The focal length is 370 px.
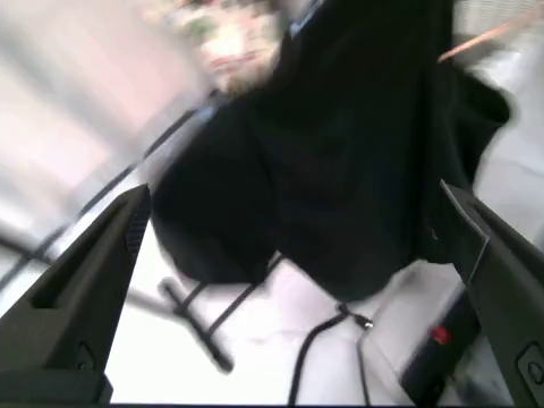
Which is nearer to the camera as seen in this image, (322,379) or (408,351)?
(408,351)

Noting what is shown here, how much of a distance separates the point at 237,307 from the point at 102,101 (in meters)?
0.974

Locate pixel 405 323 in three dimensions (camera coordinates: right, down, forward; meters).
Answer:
(0.286, 0.258, 0.789)

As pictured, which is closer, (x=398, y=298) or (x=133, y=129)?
(x=398, y=298)

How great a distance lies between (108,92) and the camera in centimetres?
144.0

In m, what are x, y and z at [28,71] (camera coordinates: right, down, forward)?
(-0.823, -0.448, 1.210)

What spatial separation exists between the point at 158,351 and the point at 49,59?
3.512 feet

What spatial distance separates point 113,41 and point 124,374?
1194mm

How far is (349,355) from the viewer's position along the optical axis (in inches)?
40.29

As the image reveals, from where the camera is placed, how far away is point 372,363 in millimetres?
786

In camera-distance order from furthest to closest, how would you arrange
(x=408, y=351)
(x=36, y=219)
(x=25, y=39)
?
(x=36, y=219) → (x=25, y=39) → (x=408, y=351)

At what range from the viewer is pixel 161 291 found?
129.2cm

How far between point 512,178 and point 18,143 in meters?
1.681

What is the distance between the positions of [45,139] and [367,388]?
4.561ft

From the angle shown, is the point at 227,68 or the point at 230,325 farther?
the point at 230,325

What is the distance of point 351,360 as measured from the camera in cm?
101.5

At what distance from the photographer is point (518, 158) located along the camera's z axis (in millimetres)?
1129

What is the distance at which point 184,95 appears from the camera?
165.7cm

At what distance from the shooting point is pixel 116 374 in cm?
120.9

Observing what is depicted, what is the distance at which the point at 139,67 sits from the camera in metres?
1.470

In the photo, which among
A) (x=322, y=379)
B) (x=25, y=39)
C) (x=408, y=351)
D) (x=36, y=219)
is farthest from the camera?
(x=36, y=219)

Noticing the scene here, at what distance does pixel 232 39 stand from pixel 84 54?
89.7 centimetres

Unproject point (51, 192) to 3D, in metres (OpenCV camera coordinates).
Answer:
(-0.923, -0.049, 1.503)
